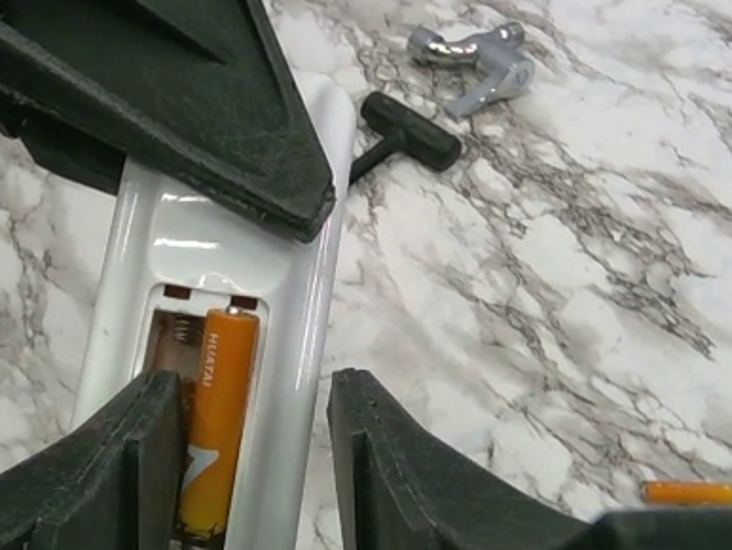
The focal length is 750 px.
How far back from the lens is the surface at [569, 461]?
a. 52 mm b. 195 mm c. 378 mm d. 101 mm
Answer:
c.
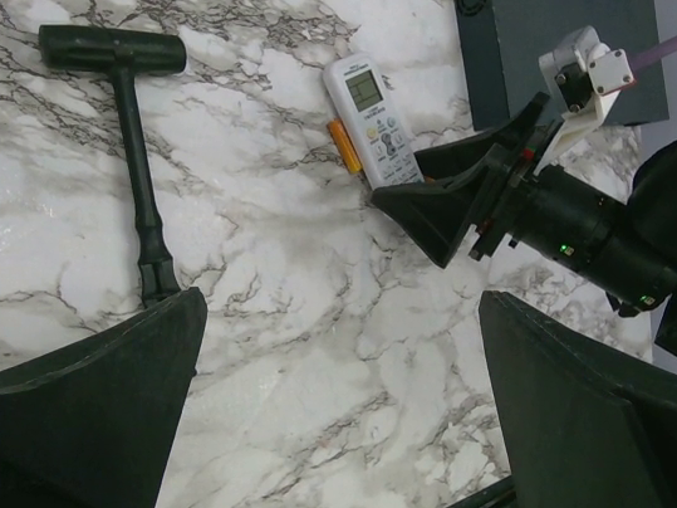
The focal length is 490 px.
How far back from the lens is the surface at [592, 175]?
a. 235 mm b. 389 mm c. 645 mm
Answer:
c.
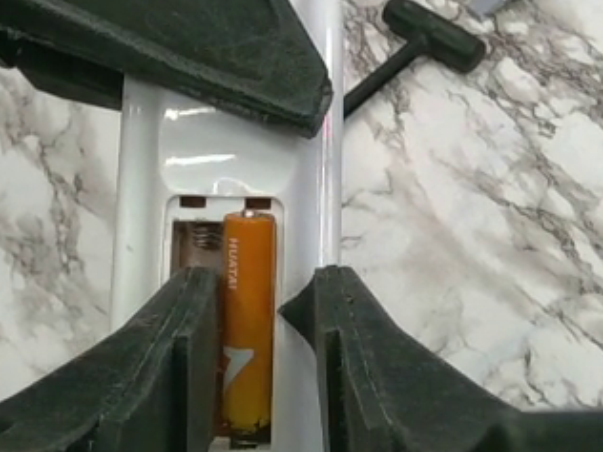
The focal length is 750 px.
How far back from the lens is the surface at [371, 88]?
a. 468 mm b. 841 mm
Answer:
a.
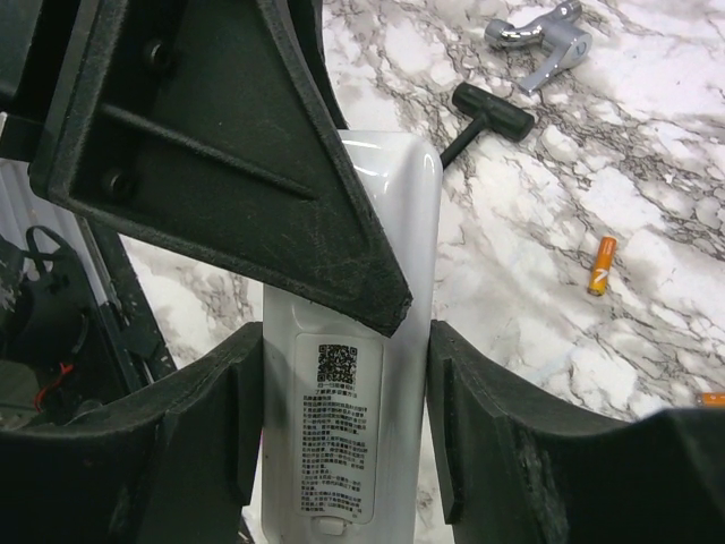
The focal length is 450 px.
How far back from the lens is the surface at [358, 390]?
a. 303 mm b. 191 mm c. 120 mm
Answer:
c.
